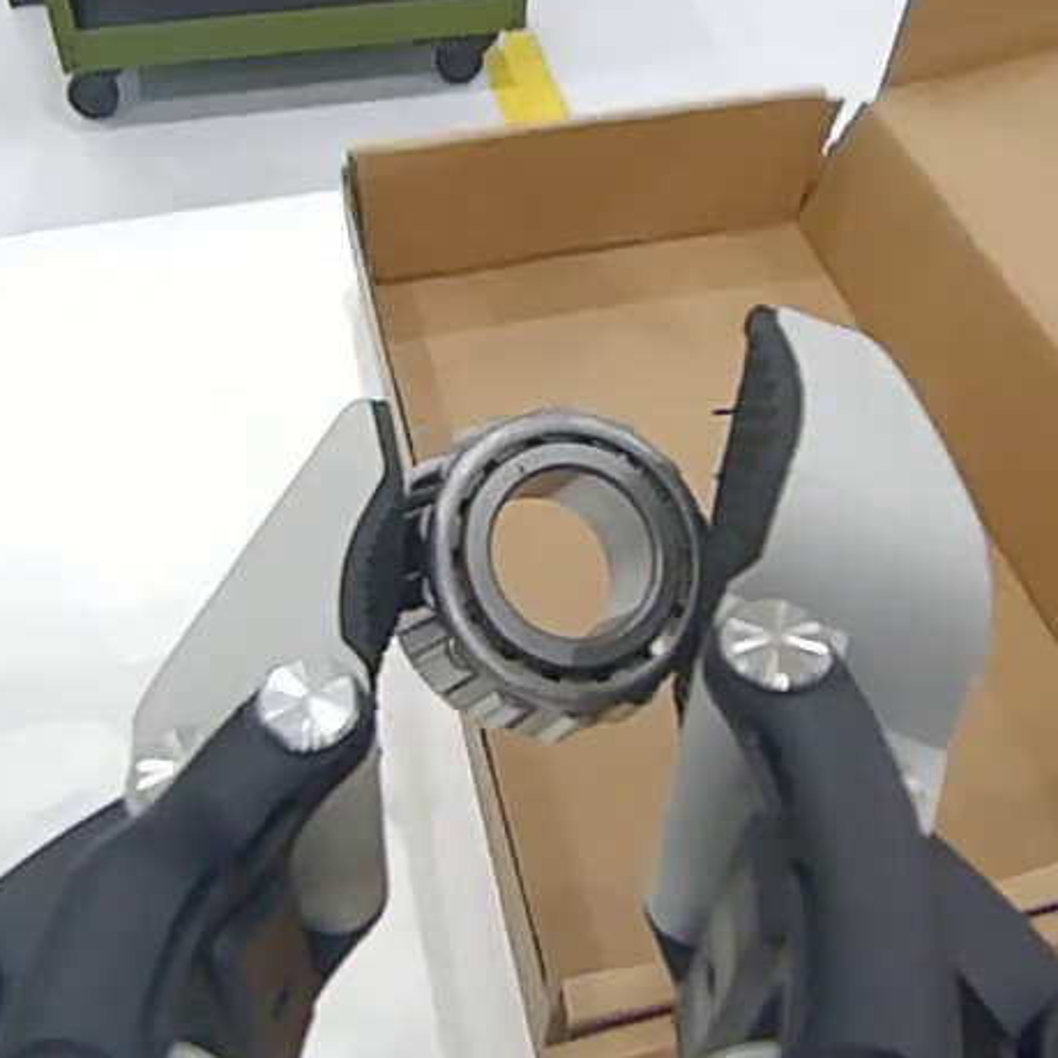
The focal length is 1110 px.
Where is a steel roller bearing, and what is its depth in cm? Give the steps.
Pixel: (515, 676)
Edge pixels: (543, 736), (563, 411)
Apparent size = √((563 - 543)² + (736 - 411)²) = 326 px
Physical size ≈ 3.4 cm
Depth = focal length × physical size / apparent size = 1110 × 3.4 / 326 = 11.6 cm
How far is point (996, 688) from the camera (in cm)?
35.1
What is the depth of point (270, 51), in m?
1.487
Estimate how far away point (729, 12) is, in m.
1.692
